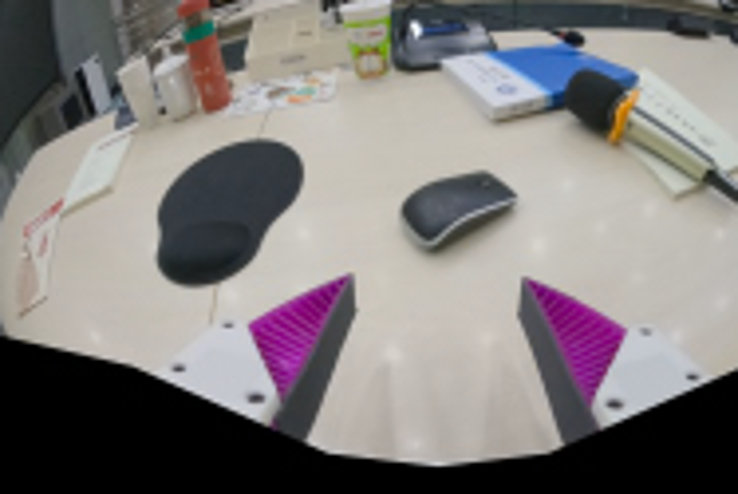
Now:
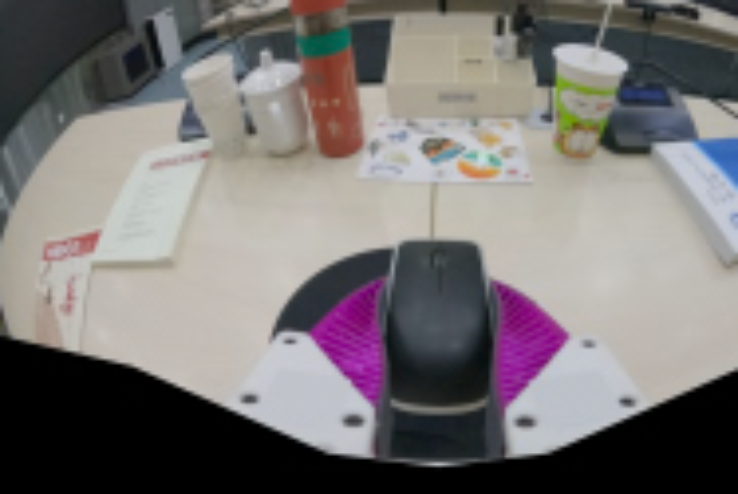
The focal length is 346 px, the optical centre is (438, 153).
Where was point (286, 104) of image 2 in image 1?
[179, 79]
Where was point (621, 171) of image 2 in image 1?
[409, 82]
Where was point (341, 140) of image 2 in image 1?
[214, 97]
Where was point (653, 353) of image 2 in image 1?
[400, 176]
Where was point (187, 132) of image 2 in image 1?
[120, 123]
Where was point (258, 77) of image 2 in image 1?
[162, 66]
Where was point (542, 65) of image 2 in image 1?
hidden
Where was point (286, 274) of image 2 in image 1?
[174, 172]
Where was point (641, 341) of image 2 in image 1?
[390, 169]
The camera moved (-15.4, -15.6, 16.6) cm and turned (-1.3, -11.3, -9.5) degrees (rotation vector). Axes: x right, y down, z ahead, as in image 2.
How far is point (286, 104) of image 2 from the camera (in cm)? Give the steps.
In image 1: (179, 79)
Lens distortion: too large to triangulate
Depth: about 40.7 cm
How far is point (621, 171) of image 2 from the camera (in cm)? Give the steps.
In image 1: (409, 82)
Lens distortion: too large to triangulate
Depth: about 41.1 cm
